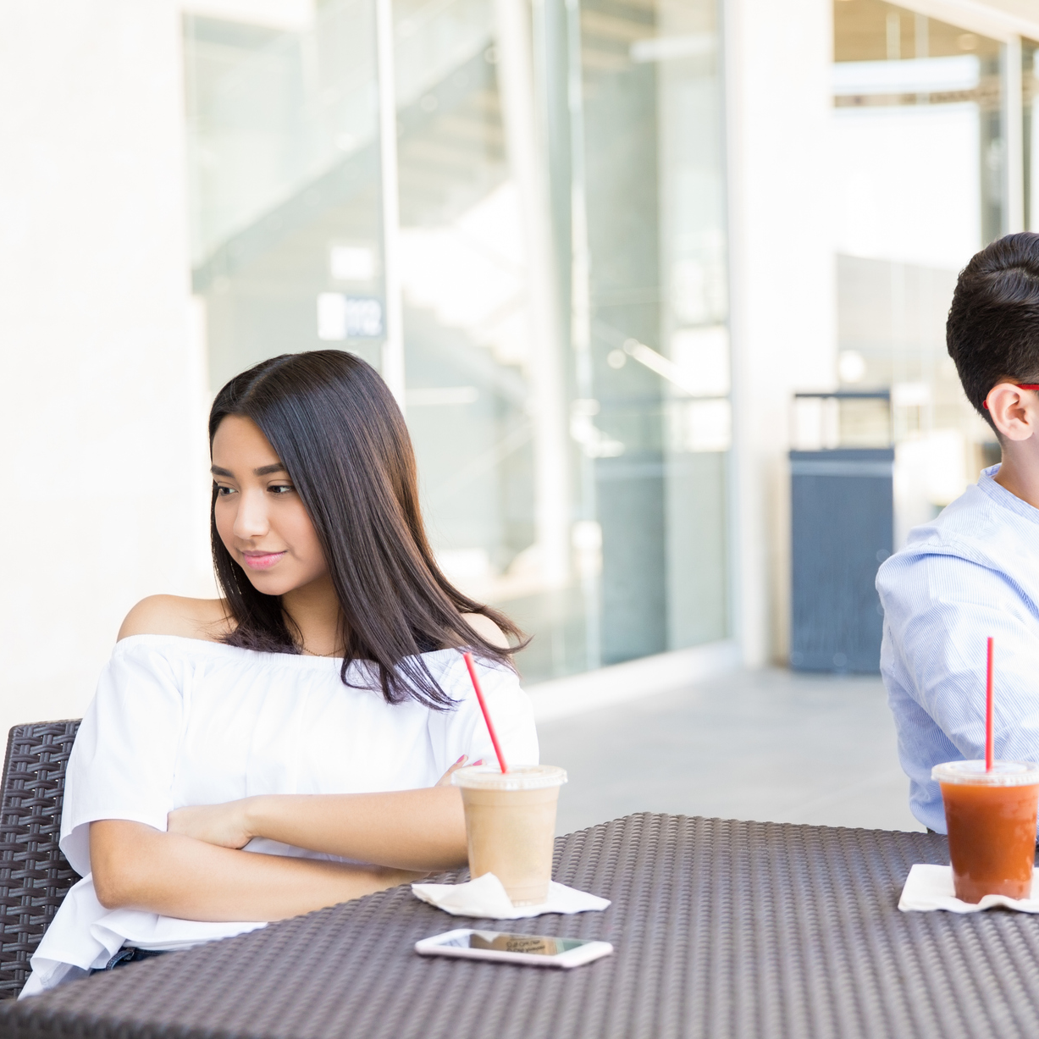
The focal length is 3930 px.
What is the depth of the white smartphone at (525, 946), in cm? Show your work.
Edge pixels: (420, 940), (602, 956)
Physical span parallel to the image plane ≈ 13.7 cm
Span in pixels = √((602 − 420)² + (956 − 940)²) = 183 px
Depth = focal length × physical span / span in pixels = 3930 × 13.7 / 183 = 294.2 cm
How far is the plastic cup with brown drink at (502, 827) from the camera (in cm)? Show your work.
Edge pixels: (518, 768), (518, 905)
Physical span parallel to the image plane ≈ 10.9 cm
Span in pixels = 905 − 768 = 137 px
Depth = focal length × physical span / span in pixels = 3930 × 10.9 / 137 = 312.7 cm
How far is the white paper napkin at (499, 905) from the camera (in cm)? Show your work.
Edge pixels: (418, 898), (606, 899)
Physical span parallel to the image plane ≈ 14.8 cm
Span in pixels = √((606 − 418)² + (899 − 898)²) = 188 px
Depth = focal length × physical span / span in pixels = 3930 × 14.8 / 188 = 309.4 cm
